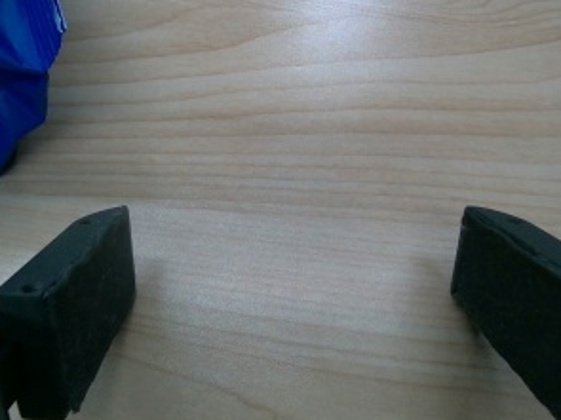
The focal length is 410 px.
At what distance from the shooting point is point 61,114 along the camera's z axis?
0.126m

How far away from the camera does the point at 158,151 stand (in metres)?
0.121

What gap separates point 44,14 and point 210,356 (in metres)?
0.096

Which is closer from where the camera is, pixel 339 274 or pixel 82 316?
pixel 82 316

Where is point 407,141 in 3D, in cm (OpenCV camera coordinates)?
(3.8, -2.1, 12.6)

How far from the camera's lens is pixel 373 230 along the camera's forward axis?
0.111 metres

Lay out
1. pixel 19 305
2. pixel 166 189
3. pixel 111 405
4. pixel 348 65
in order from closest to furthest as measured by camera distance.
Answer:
pixel 19 305 < pixel 111 405 < pixel 166 189 < pixel 348 65

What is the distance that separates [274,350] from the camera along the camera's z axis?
0.314ft

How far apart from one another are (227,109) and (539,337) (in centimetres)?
9.9

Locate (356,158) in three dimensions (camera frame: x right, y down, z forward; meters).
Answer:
(0.022, -0.015, 0.122)

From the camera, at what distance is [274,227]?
11.0 centimetres

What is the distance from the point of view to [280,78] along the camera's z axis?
13.7 centimetres

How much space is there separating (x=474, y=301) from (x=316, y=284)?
0.035 metres

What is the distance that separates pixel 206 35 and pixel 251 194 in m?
0.068

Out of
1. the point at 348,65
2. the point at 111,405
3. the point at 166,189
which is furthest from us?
the point at 348,65

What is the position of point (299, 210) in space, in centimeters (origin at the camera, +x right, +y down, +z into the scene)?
(0.5, 0.0, 11.3)

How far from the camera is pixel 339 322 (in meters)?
0.099

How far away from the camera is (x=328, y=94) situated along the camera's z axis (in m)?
0.134

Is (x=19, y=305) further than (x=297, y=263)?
No

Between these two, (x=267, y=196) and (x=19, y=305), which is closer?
(x=19, y=305)

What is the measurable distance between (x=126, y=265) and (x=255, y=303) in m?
0.033

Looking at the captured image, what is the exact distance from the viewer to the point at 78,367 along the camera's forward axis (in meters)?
0.064
